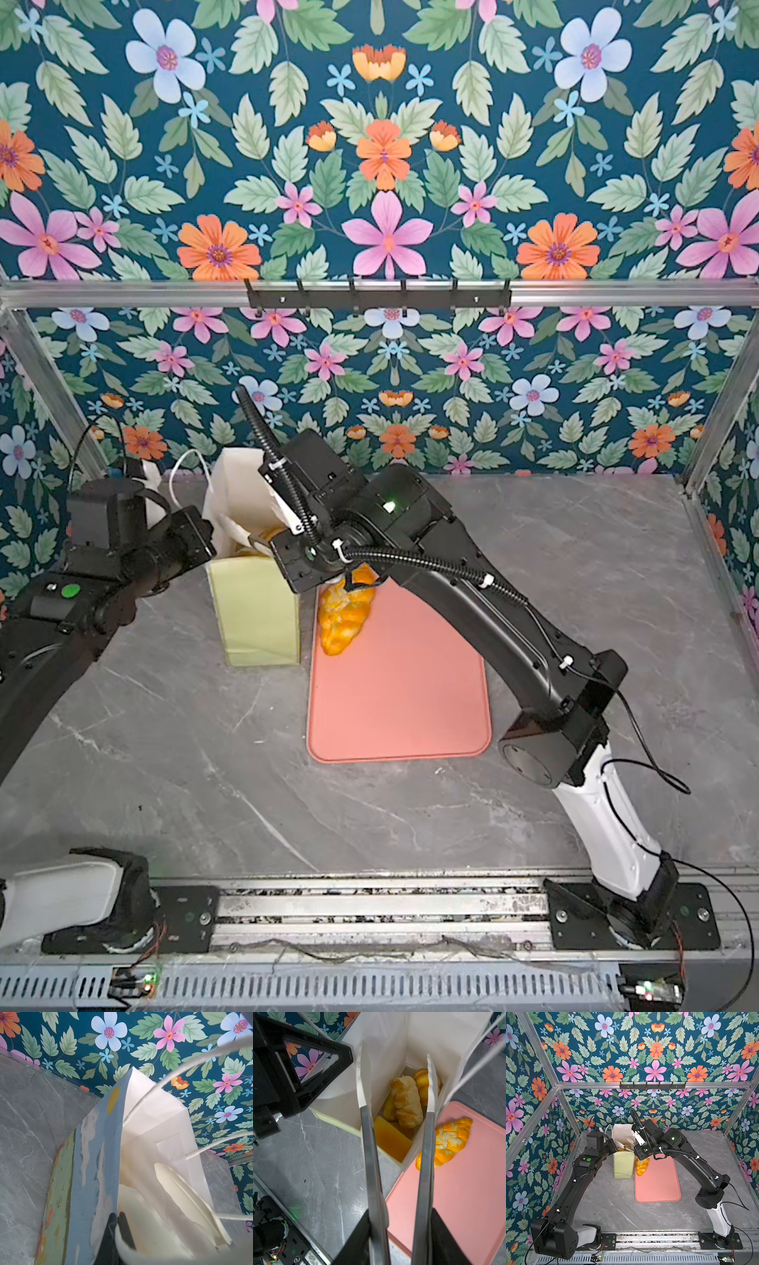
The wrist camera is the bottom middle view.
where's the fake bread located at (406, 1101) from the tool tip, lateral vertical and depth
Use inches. 0.6in to the right, then 0.7in up, then 8.1in forward
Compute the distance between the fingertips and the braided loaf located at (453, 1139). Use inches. approx. 11.6in
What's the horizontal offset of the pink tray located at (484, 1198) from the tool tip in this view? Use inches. 8.3in to the right
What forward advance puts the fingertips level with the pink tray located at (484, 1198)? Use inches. approx. 7.3in
